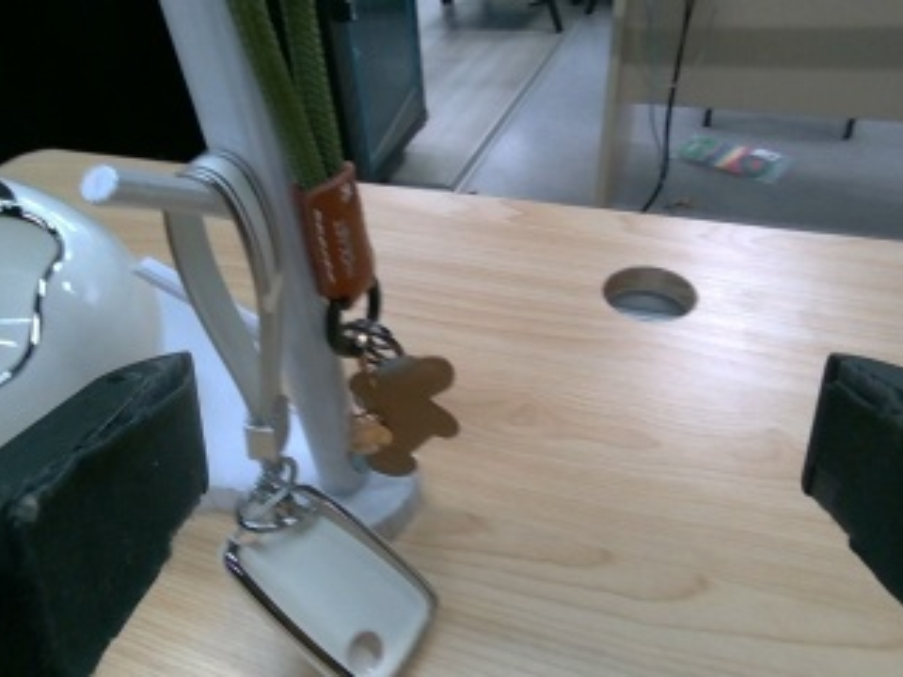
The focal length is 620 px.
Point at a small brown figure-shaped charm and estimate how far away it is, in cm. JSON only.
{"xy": [393, 387], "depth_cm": 20.4}
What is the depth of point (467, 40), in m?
2.758
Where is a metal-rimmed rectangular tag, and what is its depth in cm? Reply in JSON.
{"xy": [320, 571], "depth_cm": 19.0}
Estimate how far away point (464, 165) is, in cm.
183.7
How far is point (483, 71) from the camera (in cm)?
244.9
